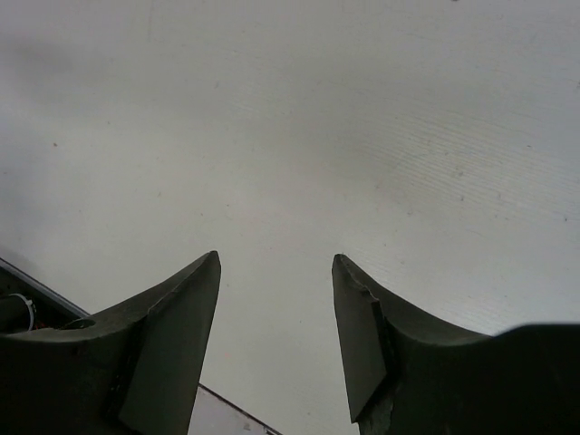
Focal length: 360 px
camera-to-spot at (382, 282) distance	35 centimetres
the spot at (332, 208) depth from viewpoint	37 centimetres
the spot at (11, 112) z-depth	54 centimetres
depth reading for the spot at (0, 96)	54 centimetres
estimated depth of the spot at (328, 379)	38 centimetres
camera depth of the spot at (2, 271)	56 centimetres
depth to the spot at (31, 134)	52 centimetres
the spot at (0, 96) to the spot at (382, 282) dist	63 centimetres
